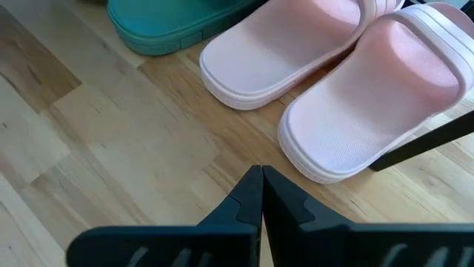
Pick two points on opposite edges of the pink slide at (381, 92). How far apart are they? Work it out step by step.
Actual span ≈ 8.8 cm
Edges: (353, 52), (410, 133)
Apparent span = √((410 - 353)² + (133 - 52)²) = 99 px
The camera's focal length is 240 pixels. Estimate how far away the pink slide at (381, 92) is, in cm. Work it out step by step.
Distance from the camera = focal length × actual span / apparent span = 240 × 8.8 / 99 = 21.3 cm
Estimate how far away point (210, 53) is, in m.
0.213
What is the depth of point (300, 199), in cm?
7.3
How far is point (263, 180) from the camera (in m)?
0.089
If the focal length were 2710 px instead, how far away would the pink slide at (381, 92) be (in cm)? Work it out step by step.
Distance from the camera = focal length × actual span / apparent span = 2710 × 8.8 / 99 = 240.9 cm
